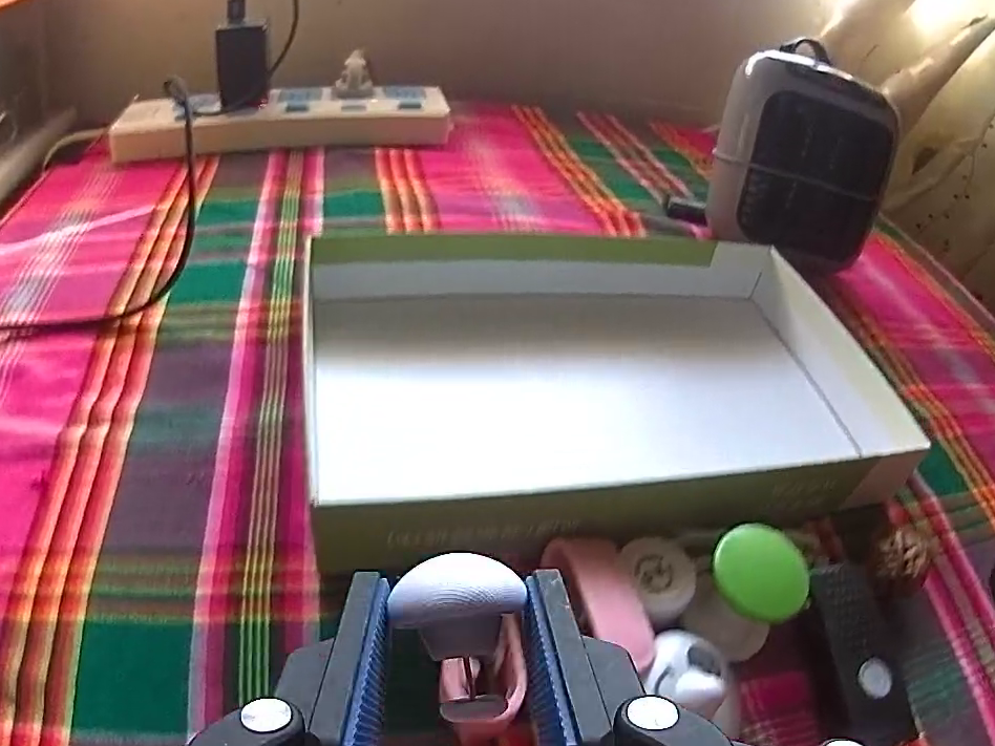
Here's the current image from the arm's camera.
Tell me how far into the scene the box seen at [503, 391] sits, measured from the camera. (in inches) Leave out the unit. 10
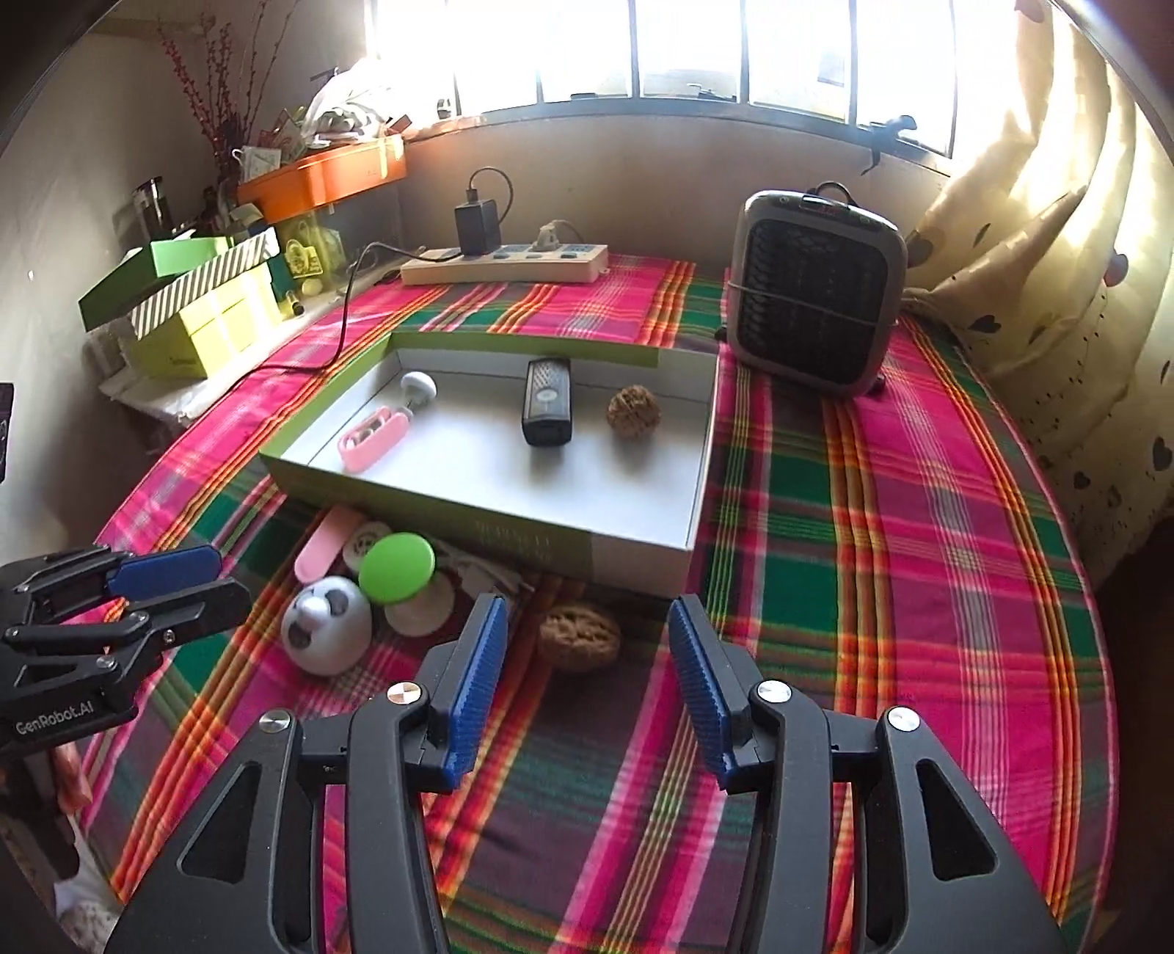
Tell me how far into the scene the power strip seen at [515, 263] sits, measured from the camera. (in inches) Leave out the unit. 18
